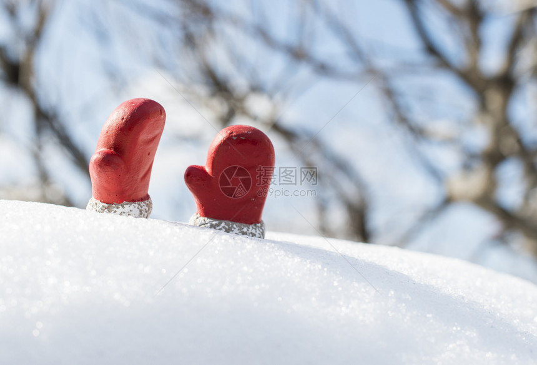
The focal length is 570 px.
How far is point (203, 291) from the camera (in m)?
0.15
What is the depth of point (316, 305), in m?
0.16
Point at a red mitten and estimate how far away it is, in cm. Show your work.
Position in the image: (127, 159)
Endpoints: (113, 213), (140, 98)
Size in the image = sqrt((140 - 113)^2 + (213 - 98)^2) = 118 px
Physical size ≈ 4.2 cm
Depth = focal length * physical size / size in the image = 570 * 4.2 / 118 = 20.3 cm
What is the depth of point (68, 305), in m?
0.15
